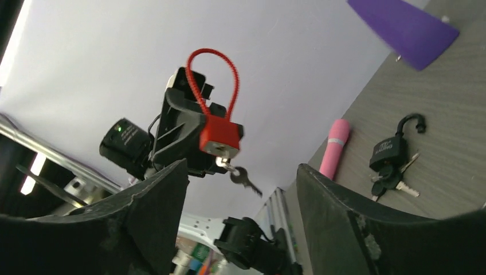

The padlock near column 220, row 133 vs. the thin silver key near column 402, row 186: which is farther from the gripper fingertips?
the thin silver key

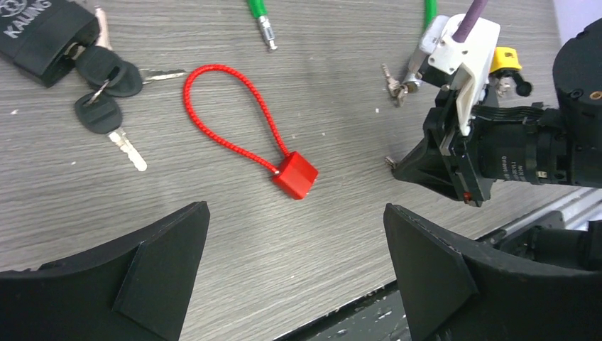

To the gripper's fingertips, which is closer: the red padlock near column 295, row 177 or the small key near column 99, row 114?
the red padlock

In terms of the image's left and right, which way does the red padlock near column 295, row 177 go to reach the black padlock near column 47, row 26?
left

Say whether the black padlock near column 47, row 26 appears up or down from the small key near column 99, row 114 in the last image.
up

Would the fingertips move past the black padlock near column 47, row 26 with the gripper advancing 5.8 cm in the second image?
nope

